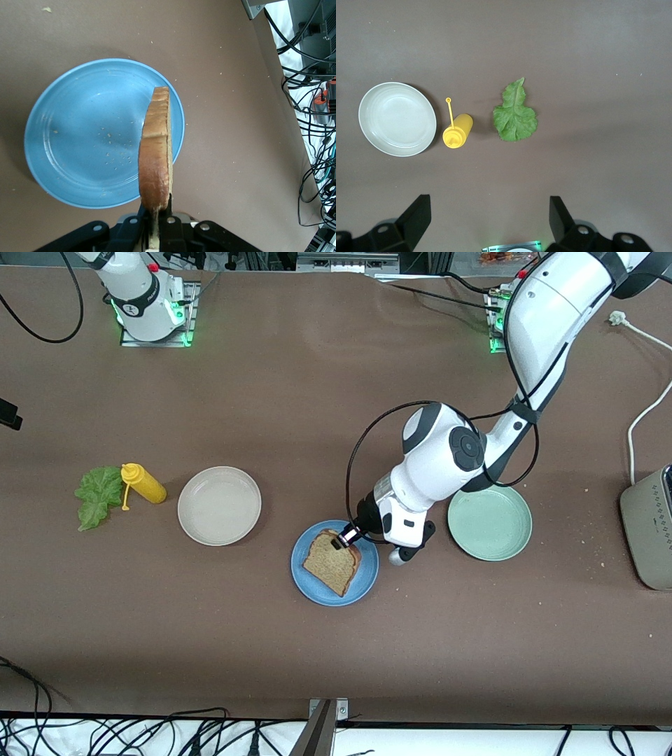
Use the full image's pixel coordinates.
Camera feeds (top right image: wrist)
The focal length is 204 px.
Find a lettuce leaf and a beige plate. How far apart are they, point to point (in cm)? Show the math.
Lettuce leaf: at (515, 113), depth ≈ 53.1 cm
Beige plate: at (397, 119), depth ≈ 54.3 cm
Difference across the image ≈ 31.7 cm
Depth difference = 54.3 - 53.1 = 1.2 cm
Total distance = √(difference across the image² + depth difference²) = √(31.7² + 1.2²) = 31.7 cm
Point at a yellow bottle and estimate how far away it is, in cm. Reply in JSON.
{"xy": [457, 131], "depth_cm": 40.7}
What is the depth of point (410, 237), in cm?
11.8
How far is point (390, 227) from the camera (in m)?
0.109
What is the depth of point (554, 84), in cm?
53.0
